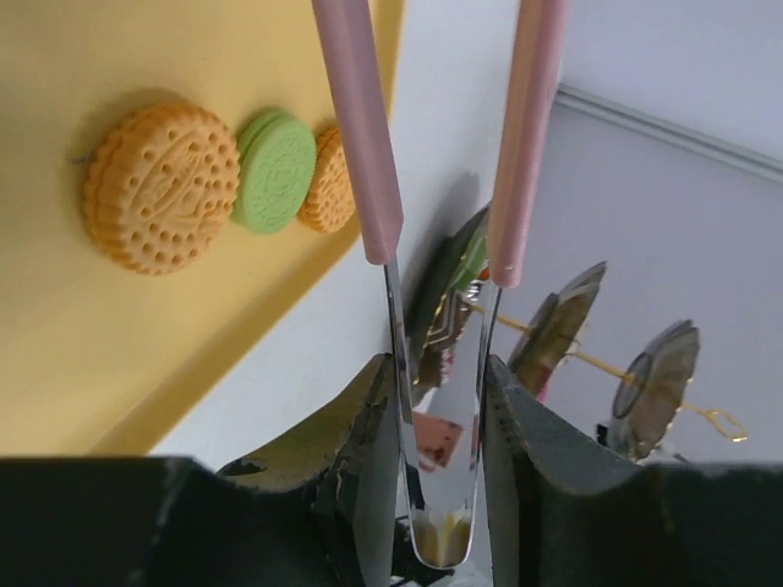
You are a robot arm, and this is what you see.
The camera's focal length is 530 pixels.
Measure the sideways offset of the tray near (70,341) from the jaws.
Left: 10 cm.
